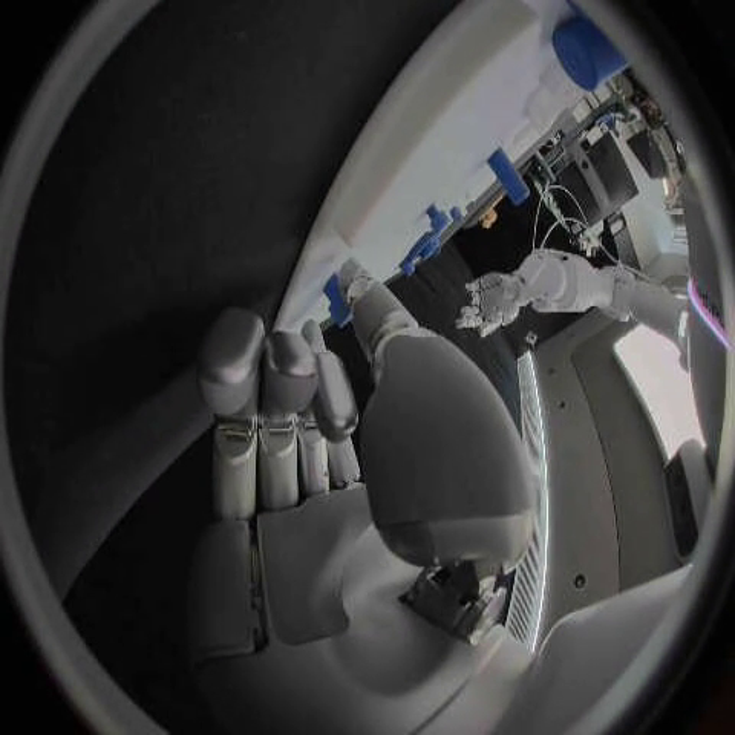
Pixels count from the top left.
(1) How far off is the point at (434, 155) from whoever took this picture in cm? Answer in JSON.
Solution: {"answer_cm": 6.1}
(2) At what distance from the camera does the point at (362, 239) appear in cm? Answer in JSON.
Solution: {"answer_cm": 8.3}
(3) How far is the point at (322, 307) from where the picture was taken in cm? Answer in JSON.
Solution: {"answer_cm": 17.6}
(4) Where along the depth axis is the point at (196, 326), counting from the camera in cm? Answer in JSON.
Solution: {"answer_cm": 7.2}
(5) Using depth, how far is the point at (362, 239) from the point at (196, 326) in cm? Answer in JSON.
Solution: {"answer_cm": 7.9}
